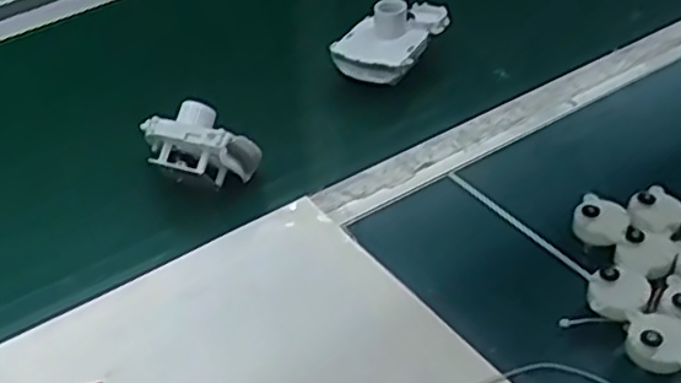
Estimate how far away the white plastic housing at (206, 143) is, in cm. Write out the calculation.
Endpoints: (146, 119), (249, 181)
True size ~ 8.9 cm
Size in the image = sqrt((249 - 146)**2 + (181 - 119)**2) = 120 px
Focal length ~ 760 px
Distance = focal length * true size / size in the image = 760 * 8.9 / 120 = 56.4 cm
